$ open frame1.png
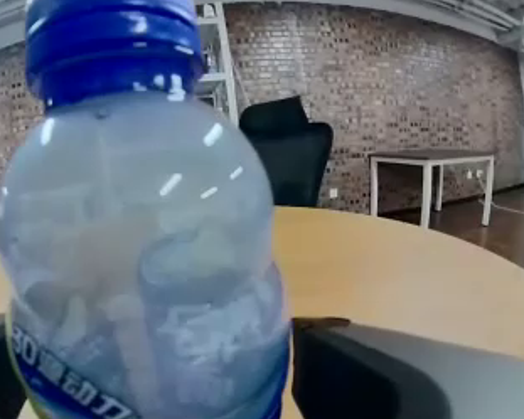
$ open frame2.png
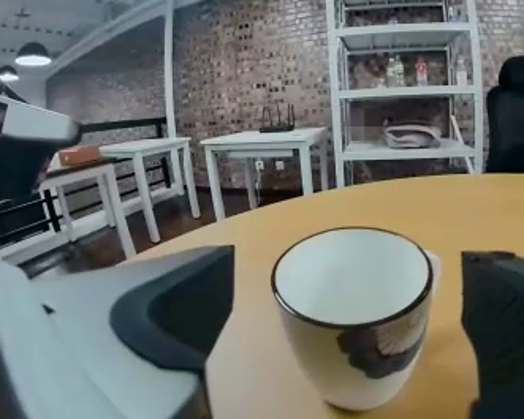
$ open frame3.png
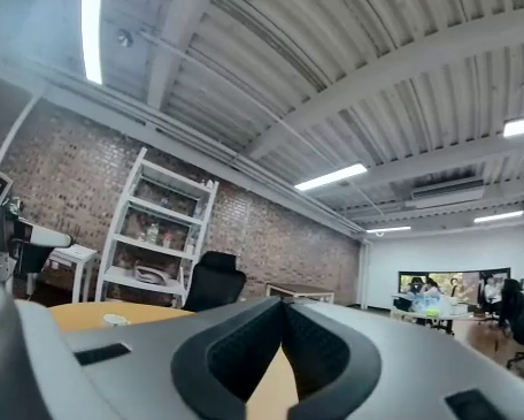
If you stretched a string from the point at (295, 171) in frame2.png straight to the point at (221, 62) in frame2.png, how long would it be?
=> approx. 1.42m
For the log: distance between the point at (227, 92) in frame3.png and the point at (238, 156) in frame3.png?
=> approx. 0.90m
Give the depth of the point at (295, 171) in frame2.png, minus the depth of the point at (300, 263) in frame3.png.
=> -1.41m
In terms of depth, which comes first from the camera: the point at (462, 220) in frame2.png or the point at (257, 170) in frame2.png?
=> the point at (462, 220) in frame2.png
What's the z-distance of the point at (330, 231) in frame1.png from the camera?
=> approx. 0.51m
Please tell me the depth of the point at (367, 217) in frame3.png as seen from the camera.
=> approx. 4.02m
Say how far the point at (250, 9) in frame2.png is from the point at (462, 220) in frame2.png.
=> approx. 2.66m
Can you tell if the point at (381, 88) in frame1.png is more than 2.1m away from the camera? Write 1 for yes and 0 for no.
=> 1
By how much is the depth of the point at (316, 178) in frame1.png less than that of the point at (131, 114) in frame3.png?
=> 0.80m
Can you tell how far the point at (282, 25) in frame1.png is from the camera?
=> approx. 2.25m
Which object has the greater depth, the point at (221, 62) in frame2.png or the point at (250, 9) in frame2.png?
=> the point at (221, 62) in frame2.png
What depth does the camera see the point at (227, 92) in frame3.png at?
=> approx. 1.90m
